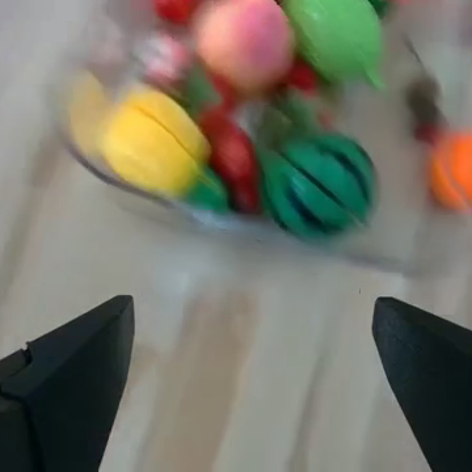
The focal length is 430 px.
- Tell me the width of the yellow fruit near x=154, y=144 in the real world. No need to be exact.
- 2 inches
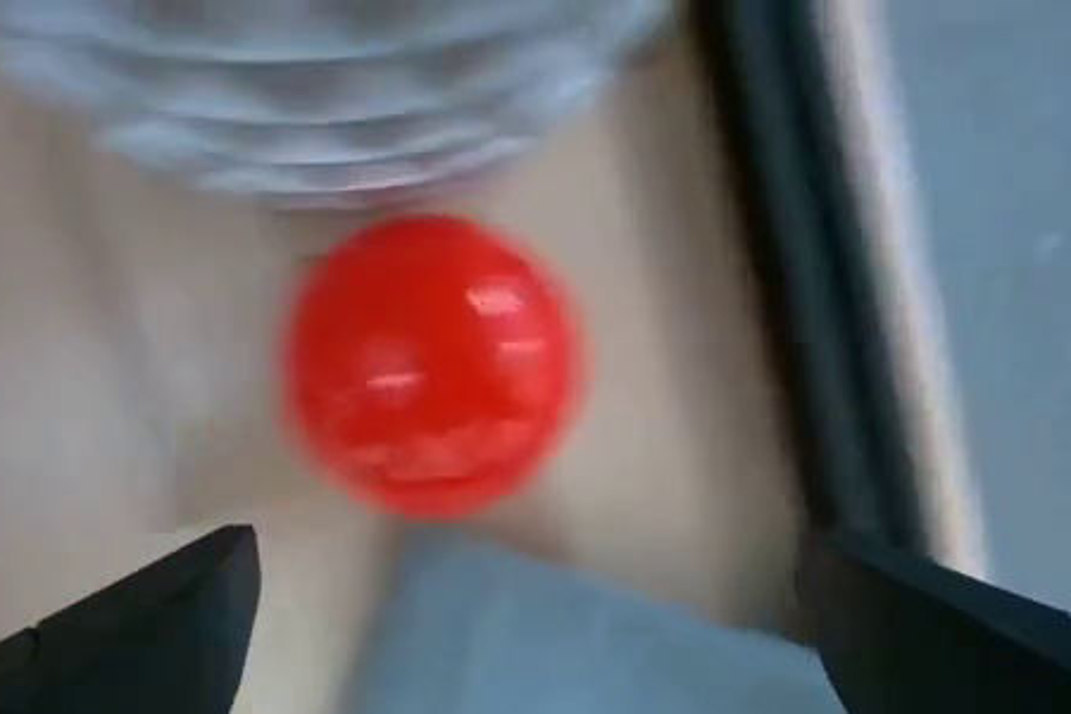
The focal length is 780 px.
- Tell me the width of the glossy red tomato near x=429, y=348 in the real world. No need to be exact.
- 2 inches
